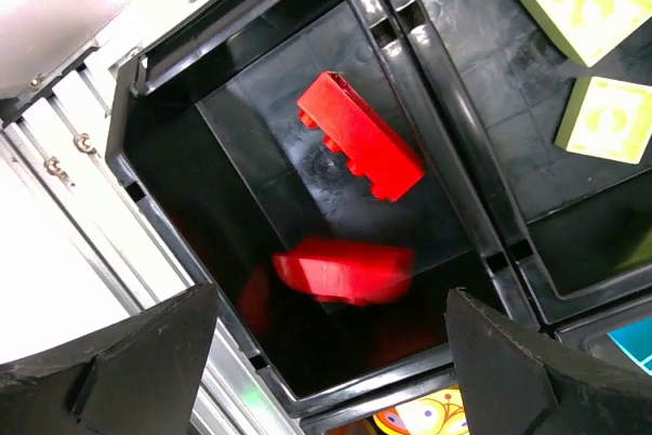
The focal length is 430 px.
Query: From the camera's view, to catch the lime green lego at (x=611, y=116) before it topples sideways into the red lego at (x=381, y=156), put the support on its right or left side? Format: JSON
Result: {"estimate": "left"}
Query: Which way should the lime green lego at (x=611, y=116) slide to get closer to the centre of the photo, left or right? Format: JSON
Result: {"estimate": "left"}
